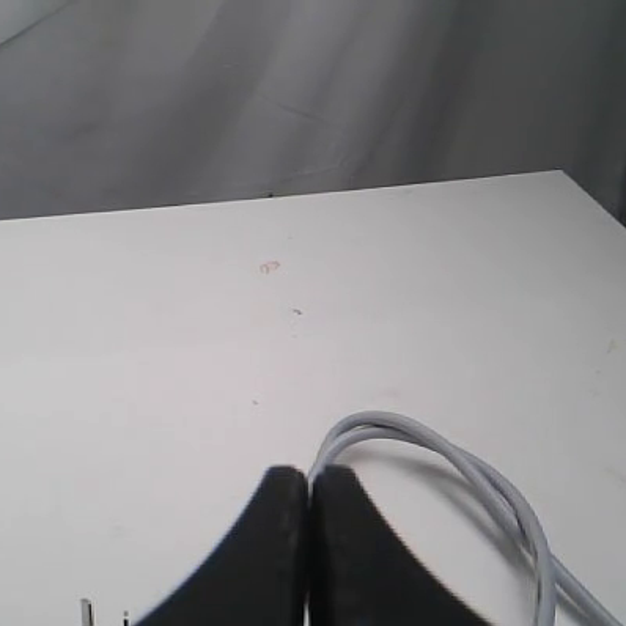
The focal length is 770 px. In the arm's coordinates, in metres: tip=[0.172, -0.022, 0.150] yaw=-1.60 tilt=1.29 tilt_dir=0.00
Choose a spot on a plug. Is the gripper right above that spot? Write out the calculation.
Plug: at (88, 622)
Spot straight below the gripper: below the picture
Gap right in the picture: about -0.083 m
Gap up in the picture: about 0.087 m
Picture right, in the arm's axes = (cos(yaw), sin(yaw)) = (cos(-1.60), sin(-1.60)) = (-0.029, -1.000)
Picture up, in the arm's axes = (-sin(yaw), cos(yaw)) = (1.000, -0.029)
Move = gap right * picture right + gap up * picture up = -0.083 * (-0.029, -1.000) + 0.087 * (1.000, -0.029) = (0.089, 0.080) m
New position = tip + move = (0.172, -0.022) + (0.089, 0.080) = (0.261, 0.058) m
Length of the move = sqrt(0.089^2 + 0.080^2) = 0.120 m
Lined up (within 0.02 m)? 0.120 >= 0.02, so no
